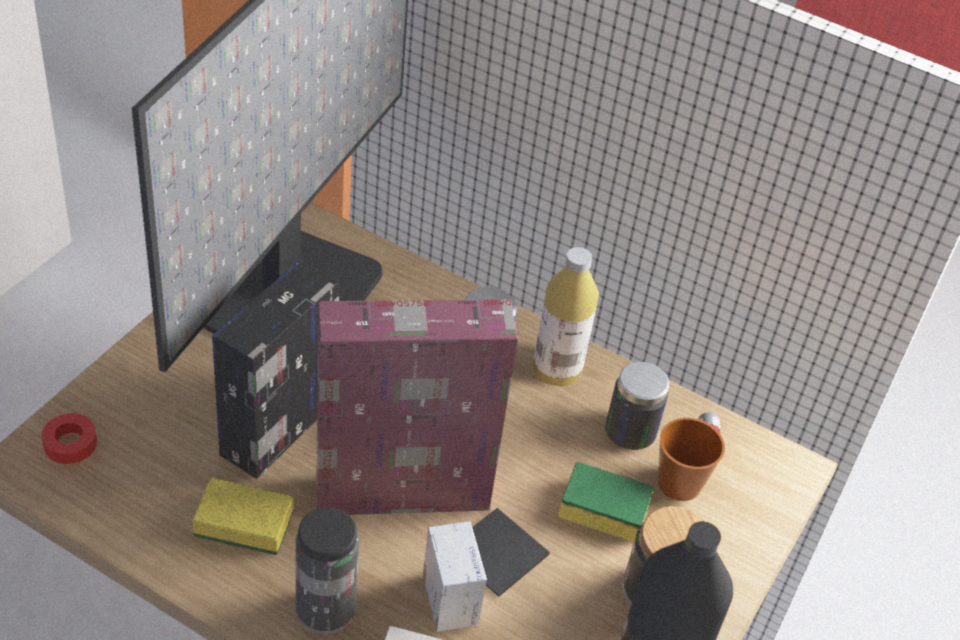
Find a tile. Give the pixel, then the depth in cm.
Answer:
[505,551], 159.9 cm

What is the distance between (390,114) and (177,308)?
2.049 feet

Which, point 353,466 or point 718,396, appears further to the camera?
point 718,396

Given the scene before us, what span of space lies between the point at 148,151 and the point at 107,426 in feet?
1.509

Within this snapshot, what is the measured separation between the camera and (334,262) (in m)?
1.894

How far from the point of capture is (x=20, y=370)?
8.750 feet

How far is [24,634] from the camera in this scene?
2.282 metres

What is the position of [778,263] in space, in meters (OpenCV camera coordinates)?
(0.388, -0.073, 1.823)

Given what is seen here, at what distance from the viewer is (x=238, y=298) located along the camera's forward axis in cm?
183.0

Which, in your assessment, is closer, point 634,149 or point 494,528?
point 494,528

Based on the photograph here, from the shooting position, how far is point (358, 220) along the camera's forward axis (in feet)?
7.306

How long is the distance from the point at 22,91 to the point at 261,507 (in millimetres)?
1322

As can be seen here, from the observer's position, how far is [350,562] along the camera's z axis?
56.14 inches

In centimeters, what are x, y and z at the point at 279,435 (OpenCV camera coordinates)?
(-23.5, 13.5, 164.0)

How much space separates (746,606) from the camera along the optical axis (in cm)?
158.4

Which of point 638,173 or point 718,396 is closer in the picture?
point 638,173

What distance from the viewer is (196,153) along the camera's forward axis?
1.436 metres

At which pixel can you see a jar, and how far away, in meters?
(326, 570), 1.415 meters

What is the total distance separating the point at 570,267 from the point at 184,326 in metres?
0.455
